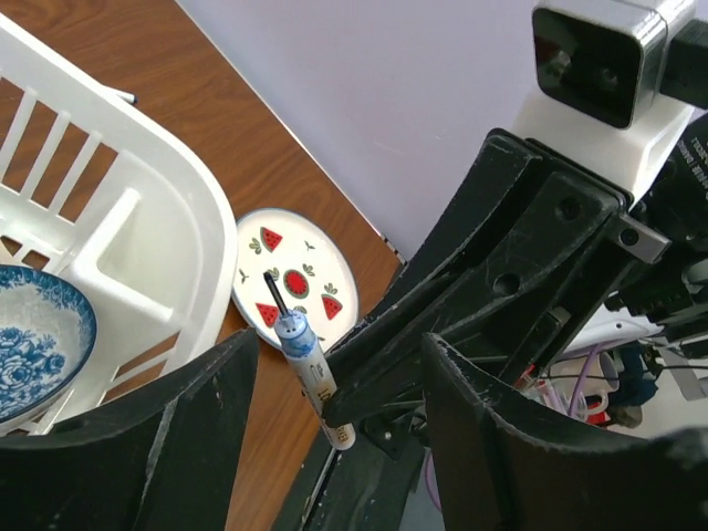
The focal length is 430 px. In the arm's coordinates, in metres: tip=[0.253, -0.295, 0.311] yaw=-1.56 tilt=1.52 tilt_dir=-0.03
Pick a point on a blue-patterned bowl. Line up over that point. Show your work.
Blue-patterned bowl: pixel (48, 318)
Spot straight below the gripper: (89, 482)
Gap right in the picture ≈ -0.075 m
Gap up in the picture ≈ 0.084 m
Picture right, in the arm's axes = (cos(yaw), sin(yaw)) = (cos(-1.56), sin(-1.56)) = (0.011, -1.000)
Picture up, in the arm's axes = (-sin(yaw), cos(yaw)) = (1.000, 0.011)
Move = gap right · picture right + gap up · picture up = -0.075 · (0.011, -1.000) + 0.084 · (1.000, 0.011) = (0.083, 0.076) m
Goal = tip + move = (0.253, -0.295) + (0.083, 0.076) = (0.336, -0.219) m
Distance to move = √(0.083² + 0.076²) = 0.113 m
Lined up before the move (within 0.02 m)? 0.113 ≥ 0.02, so no
